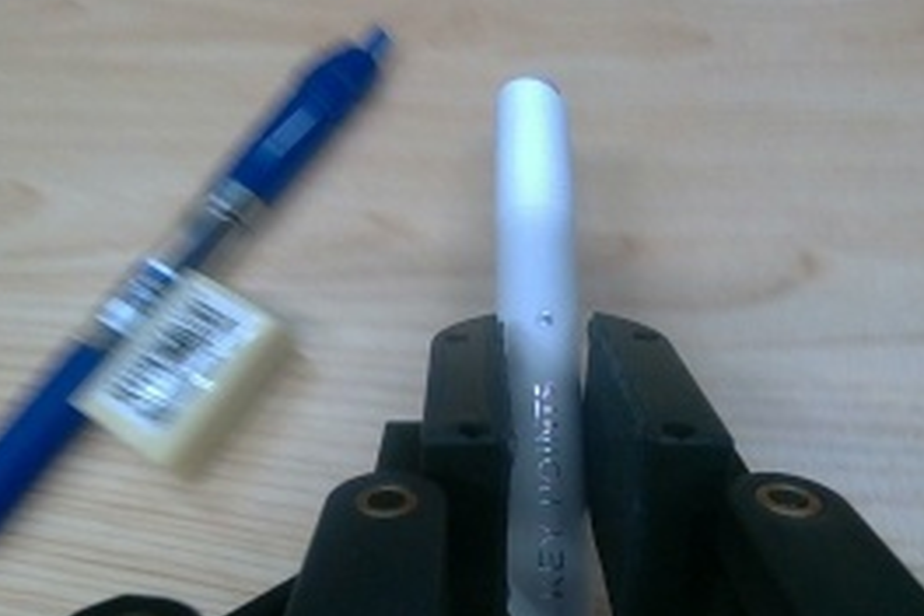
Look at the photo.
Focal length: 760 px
1. Set the gripper width for the small labelled eraser at (176, 365): how wide is it? Answer in a sentence.
The estimated width of the small labelled eraser at (176, 365) is 3.1 cm.
2. For my depth test, please say which of the blue pen at (253, 176) and the silver-white pen at (540, 246) is the farther object. Answer in a sentence.
Of the blue pen at (253, 176) and the silver-white pen at (540, 246), the more distant from the viewpoint is the blue pen.
3. What depth does the camera see the small labelled eraser at (176, 365) at? Answer in a sentence.
The distance between the lens and the small labelled eraser at (176, 365) is 13.1 cm.
